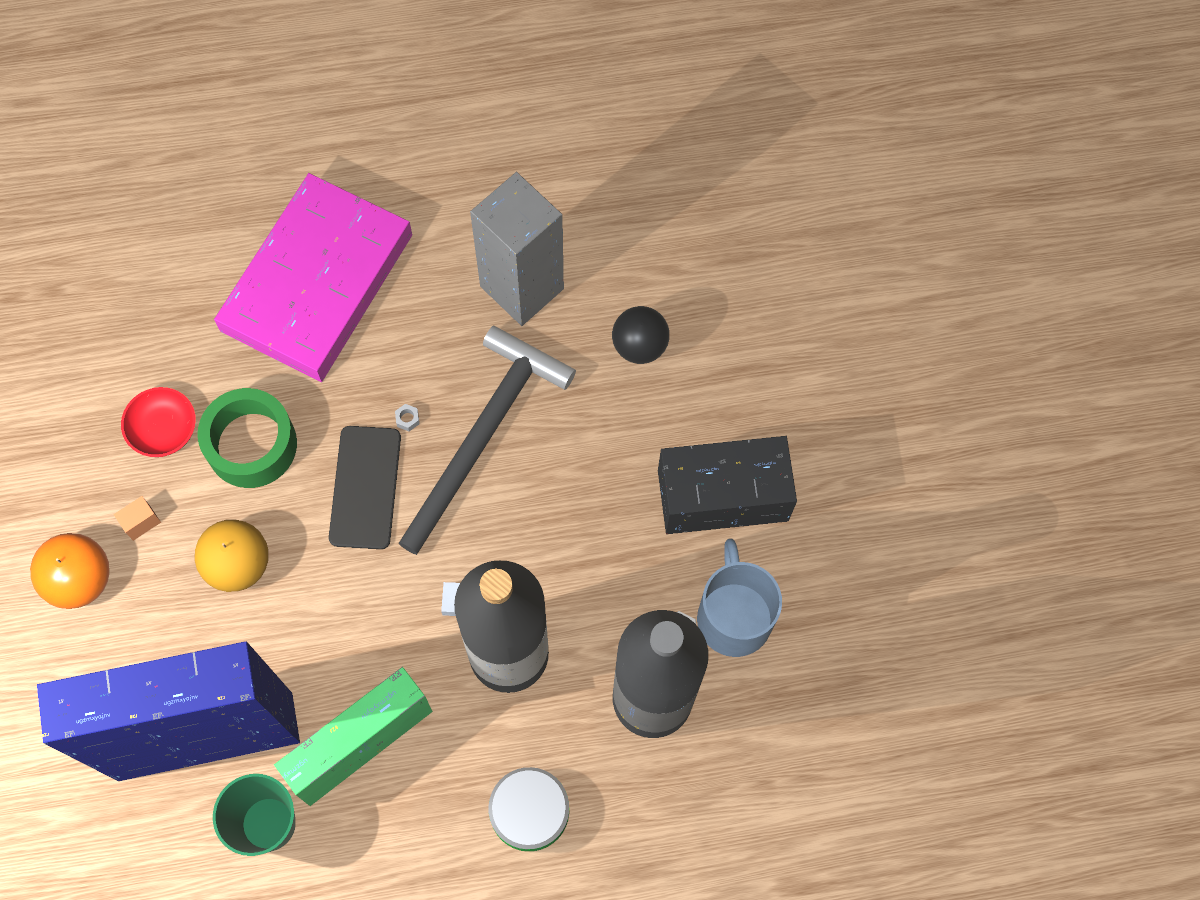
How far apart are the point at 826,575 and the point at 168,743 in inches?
28.80

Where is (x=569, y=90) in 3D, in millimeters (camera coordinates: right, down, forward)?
(-38, -445, 2072)

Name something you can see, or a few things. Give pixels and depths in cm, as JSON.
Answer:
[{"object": "box", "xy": [519, 248], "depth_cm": 178.5}, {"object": "bottle", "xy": [503, 625], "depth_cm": 158.8}]

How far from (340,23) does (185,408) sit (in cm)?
54.0

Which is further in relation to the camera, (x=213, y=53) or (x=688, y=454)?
(x=213, y=53)

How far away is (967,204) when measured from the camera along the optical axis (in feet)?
6.655

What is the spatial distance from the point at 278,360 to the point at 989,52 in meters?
0.959

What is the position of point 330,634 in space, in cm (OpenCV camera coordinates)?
(-29.8, 20.4, 184.9)

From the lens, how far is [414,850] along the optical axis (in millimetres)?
1776

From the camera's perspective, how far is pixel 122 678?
1.560m

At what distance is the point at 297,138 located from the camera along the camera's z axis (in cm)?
204.6

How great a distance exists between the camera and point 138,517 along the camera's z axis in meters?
1.853

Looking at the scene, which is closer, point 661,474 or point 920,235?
point 661,474

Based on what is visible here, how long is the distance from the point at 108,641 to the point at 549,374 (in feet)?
1.882

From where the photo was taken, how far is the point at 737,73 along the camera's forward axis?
2.082 metres

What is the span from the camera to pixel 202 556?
180.8cm

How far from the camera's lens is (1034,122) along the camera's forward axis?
2066 millimetres
